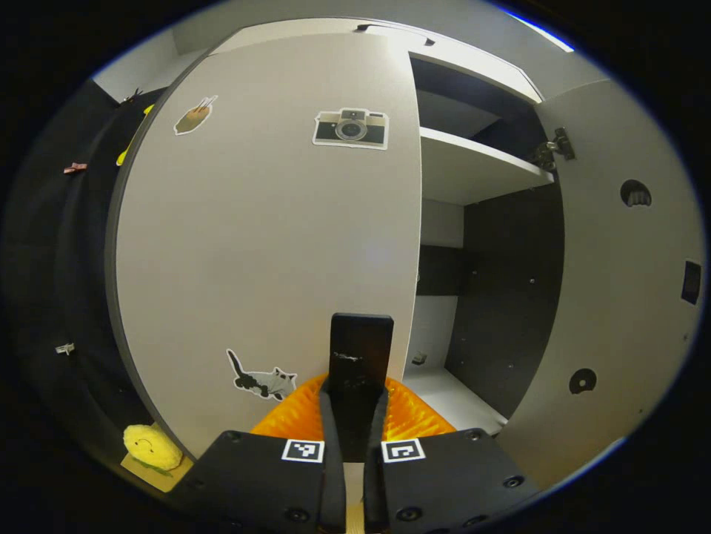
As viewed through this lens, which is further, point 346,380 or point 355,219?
point 355,219

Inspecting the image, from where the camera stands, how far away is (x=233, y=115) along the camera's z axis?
0.129 m

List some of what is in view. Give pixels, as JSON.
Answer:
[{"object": "plush", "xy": [151, 447]}]

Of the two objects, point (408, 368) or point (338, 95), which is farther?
point (408, 368)

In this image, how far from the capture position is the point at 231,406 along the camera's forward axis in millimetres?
145

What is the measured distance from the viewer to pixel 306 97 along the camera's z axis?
13.6 centimetres

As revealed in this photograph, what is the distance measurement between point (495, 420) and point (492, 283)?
11.52 inches

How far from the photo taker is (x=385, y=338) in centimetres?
11.0

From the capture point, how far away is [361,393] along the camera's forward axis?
0.366 feet

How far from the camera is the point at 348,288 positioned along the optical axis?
149mm

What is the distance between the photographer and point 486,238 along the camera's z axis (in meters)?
0.401

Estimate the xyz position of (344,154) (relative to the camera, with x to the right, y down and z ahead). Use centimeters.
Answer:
(-0.7, -8.6, 14.3)

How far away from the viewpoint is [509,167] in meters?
0.238

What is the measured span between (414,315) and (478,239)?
0.224 meters

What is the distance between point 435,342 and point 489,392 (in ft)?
0.620

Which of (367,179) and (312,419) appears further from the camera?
(367,179)

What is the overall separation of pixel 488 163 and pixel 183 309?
36.7 cm

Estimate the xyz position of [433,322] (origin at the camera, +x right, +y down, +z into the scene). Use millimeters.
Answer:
(172, 139, 488)
